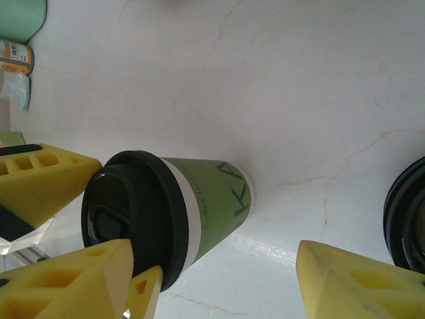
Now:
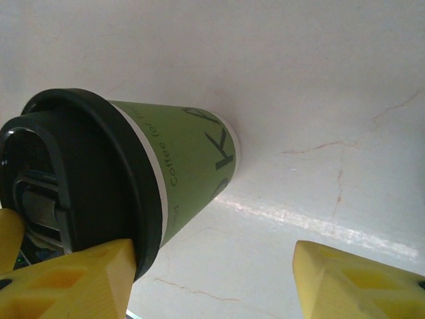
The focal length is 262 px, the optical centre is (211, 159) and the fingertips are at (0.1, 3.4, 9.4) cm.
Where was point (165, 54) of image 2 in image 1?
[194, 109]
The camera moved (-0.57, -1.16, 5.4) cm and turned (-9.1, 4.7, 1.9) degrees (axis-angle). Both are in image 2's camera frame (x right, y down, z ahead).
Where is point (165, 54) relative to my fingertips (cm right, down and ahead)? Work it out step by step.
Match in image 1: (194, 109)
Lens distortion: small
Without the rotation = (194, 109) rotated by (9.1, -4.7, -1.9) degrees = (168, 64)
Shift in y = 64 - 54 = 10 px
Pixels from centre = 64 - 159 = -95 px
Depth = (focal length * move down - pixels from centre * move ahead) / shift = (262 * (-1.16) - (-95) * 5.4) / 10 = (-303.92 - (-513)) / 10 = 209.08 / 10 = 20.9 cm
Right of the camera = (x - centre x) * depth / focal length = (165 - 211) * 20.9 / 262 = -3.7 cm
Down from the camera = (y - centre y) * depth / focal length = (54 - 159) * 20.9 / 262 = -8.4 cm
From the fingertips = (right, down, depth) - fingertips = (-3.7, -8.4, 20.9) - (0.1, 3.4, 9.4) = (-3.8, -11.8, 11.5) cm
Would closing now pinch that exact spot? no
